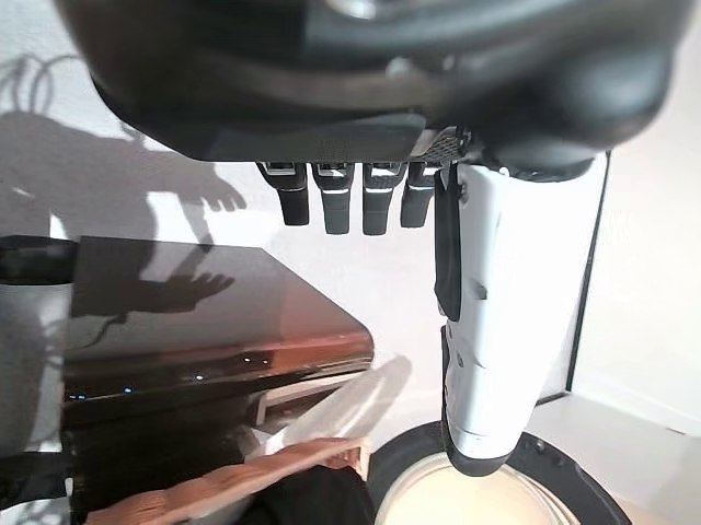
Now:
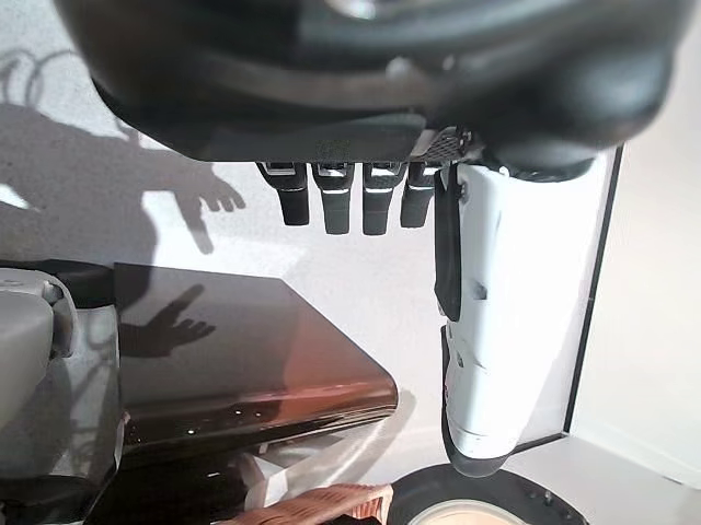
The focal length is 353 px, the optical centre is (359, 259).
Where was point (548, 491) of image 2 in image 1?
[540, 440]
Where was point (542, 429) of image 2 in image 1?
[544, 390]
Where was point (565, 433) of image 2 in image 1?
[567, 392]
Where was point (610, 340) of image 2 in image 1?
[609, 298]
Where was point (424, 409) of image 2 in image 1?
[420, 374]
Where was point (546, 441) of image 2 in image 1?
[547, 400]
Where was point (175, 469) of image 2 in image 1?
[134, 425]
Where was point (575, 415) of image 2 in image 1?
[576, 374]
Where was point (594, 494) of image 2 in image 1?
[595, 448]
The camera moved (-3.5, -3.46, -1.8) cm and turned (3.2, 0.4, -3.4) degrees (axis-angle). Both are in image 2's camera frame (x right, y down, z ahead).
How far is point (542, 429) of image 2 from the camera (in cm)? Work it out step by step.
In image 1: (544, 390)
Lens distortion: small
Without the rotation = (544, 390) rotated by (-3.2, -0.4, 3.4) degrees = (536, 423)
Shift in x = 536 - 542 = -6 px, too small to triangulate
Depth by eye ≈ 142.6 cm
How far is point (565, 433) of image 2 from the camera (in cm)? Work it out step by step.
In image 1: (567, 392)
Lens distortion: small
Without the rotation = (567, 392) rotated by (-3.2, -0.4, 3.4) degrees = (560, 427)
Shift in y = 427 - 433 = -6 px, too small to triangulate
Depth by eye ≈ 152.3 cm
